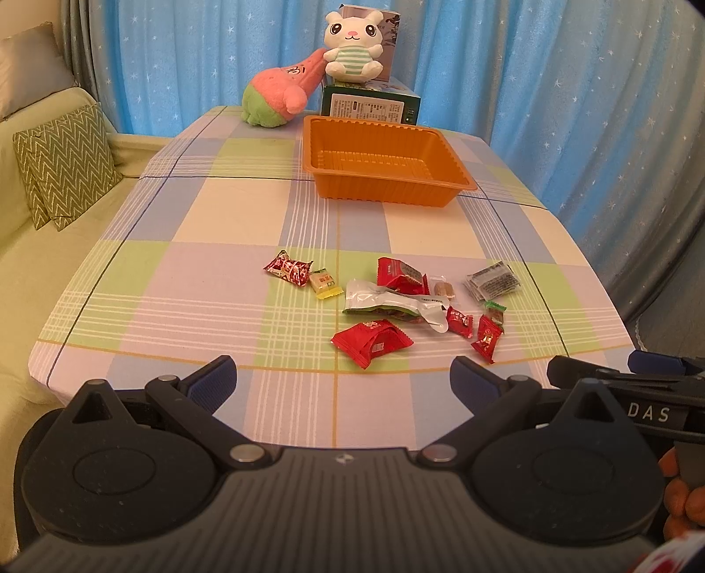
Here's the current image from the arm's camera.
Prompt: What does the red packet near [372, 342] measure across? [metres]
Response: 0.04 m

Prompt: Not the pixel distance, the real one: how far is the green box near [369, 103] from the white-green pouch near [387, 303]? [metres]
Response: 0.47 m

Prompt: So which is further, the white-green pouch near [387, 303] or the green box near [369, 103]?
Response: The green box

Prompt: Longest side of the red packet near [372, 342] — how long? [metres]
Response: 0.06 m

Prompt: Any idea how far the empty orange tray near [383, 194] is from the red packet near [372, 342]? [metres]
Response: 0.28 m

